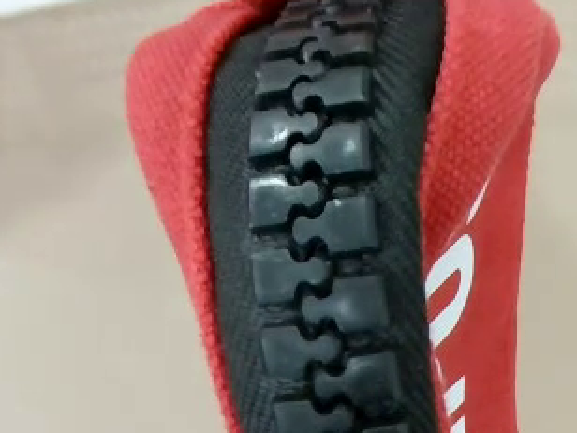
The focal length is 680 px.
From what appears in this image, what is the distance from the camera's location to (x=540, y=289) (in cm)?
37.3

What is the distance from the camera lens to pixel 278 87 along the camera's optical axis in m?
0.07

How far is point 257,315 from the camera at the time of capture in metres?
0.06

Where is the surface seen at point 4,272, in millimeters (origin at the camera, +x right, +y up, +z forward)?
(-208, -36, 467)

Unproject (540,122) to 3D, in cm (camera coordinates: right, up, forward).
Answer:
(14.0, 5.6, 36.4)

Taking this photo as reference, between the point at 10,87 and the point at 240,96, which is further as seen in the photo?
the point at 10,87

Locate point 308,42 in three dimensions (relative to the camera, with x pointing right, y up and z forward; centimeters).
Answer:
(0.2, 1.8, 7.1)

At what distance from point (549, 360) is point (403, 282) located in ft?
1.17

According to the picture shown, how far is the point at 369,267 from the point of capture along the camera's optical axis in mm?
61

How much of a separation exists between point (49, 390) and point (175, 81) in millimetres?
446

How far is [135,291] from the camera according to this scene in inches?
17.33

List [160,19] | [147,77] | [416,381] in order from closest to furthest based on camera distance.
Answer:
[416,381] < [147,77] < [160,19]

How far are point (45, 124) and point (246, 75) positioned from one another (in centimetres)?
40.6

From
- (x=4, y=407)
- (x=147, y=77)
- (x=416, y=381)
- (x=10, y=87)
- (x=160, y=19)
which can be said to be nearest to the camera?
(x=416, y=381)

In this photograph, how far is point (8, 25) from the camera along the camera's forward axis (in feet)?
1.46

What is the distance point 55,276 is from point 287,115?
42.6 cm

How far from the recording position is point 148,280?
1.432 ft

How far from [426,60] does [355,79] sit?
0.042ft

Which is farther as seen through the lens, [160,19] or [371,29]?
[160,19]

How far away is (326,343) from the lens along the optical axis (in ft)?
0.20

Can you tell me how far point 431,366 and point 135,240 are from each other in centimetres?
38.9

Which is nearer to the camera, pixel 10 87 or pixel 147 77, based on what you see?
pixel 147 77

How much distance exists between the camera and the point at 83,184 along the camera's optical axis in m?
0.44
